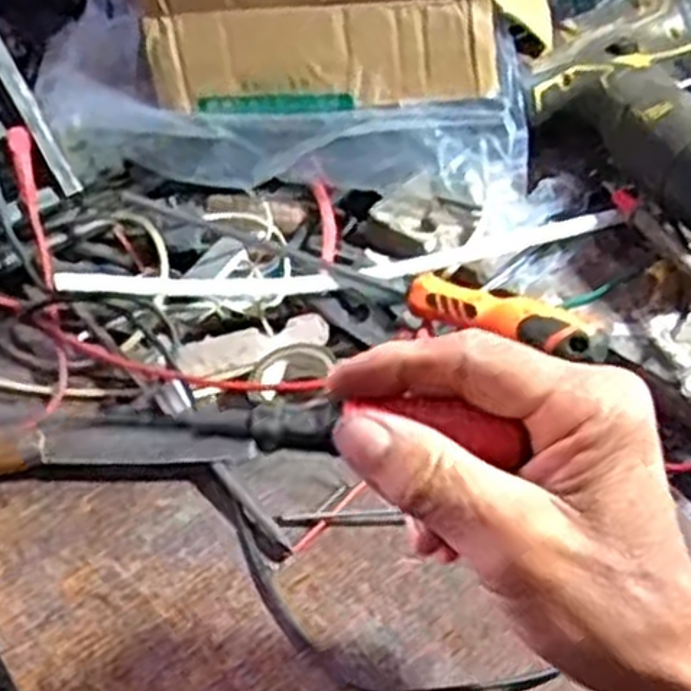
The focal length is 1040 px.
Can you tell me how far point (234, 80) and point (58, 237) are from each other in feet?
0.397

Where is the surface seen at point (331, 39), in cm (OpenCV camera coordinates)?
(-0.5, -15.0, 54.8)

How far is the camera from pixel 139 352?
20.51 inches

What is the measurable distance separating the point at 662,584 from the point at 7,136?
1.304 feet

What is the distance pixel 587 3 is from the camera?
687mm

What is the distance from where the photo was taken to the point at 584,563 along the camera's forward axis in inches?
10.80

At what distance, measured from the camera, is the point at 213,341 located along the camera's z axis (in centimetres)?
52.6

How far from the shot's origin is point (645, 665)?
0.909ft

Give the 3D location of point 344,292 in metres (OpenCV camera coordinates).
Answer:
(0.001, -0.025, 0.522)

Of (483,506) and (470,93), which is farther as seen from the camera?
(470,93)

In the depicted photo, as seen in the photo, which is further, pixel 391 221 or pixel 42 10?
pixel 42 10

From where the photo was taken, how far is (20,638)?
16.44 inches

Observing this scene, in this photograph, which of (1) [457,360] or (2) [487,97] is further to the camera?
(2) [487,97]

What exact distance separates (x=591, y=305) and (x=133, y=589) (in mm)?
248

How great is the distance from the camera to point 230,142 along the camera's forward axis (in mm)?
550

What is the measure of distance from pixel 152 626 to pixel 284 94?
0.283 metres

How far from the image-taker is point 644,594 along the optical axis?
277 millimetres

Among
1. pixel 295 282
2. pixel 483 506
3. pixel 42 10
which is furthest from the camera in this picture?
pixel 42 10

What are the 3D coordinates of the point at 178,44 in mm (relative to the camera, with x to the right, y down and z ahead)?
(-80, -146, 554)

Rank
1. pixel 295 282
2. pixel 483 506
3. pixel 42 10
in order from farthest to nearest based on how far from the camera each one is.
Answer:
pixel 42 10, pixel 295 282, pixel 483 506

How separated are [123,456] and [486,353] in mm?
233

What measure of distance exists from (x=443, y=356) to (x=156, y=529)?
0.203 meters

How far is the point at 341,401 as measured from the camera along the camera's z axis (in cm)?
31.5
